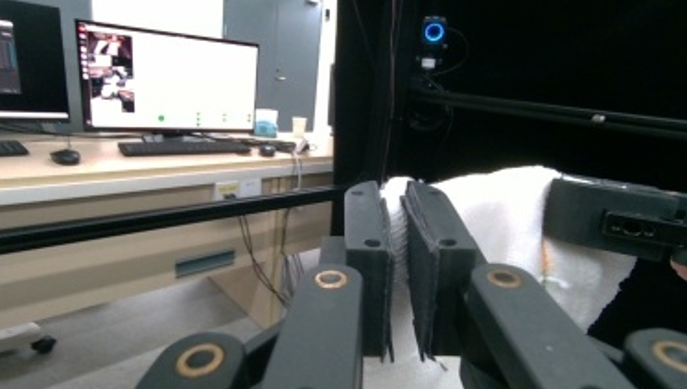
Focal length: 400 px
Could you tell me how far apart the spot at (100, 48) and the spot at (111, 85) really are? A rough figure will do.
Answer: 12cm
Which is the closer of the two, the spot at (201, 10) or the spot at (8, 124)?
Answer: the spot at (8, 124)
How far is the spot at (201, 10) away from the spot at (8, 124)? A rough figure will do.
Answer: 271cm
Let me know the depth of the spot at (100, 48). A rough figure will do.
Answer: 132cm
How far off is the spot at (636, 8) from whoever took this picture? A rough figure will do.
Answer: 87cm
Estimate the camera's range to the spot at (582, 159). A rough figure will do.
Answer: 100cm
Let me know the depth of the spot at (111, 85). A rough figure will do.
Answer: 137cm
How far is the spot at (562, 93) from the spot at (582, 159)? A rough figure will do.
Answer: 18cm
